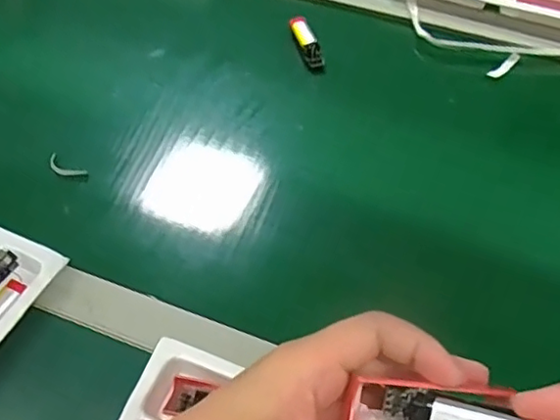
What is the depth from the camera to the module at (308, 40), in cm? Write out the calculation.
Edges: (295, 16), (319, 71)
Physical size across the line of sight ~ 6.1 cm
Size in the image = sqrt((319 - 295)**2 + (71 - 16)**2) = 60 px
Focal length ~ 610 px
Distance = focal length * physical size / size in the image = 610 * 6.1 / 60 = 62.0 cm
